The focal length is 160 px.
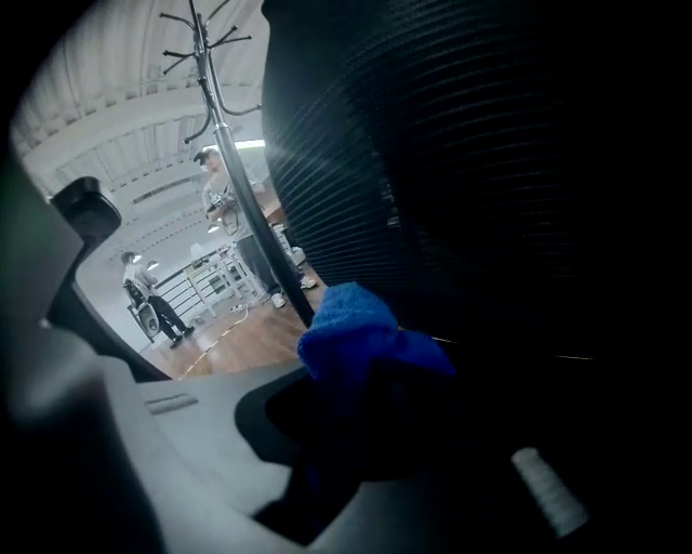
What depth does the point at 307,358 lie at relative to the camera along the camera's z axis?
0.258 feet

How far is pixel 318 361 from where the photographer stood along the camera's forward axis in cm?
8.1

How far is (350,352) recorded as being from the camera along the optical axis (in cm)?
8.3

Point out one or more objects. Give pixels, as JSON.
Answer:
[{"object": "cloth", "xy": [356, 335]}, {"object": "mesh backrest", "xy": [464, 162]}]

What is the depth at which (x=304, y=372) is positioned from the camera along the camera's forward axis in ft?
0.254
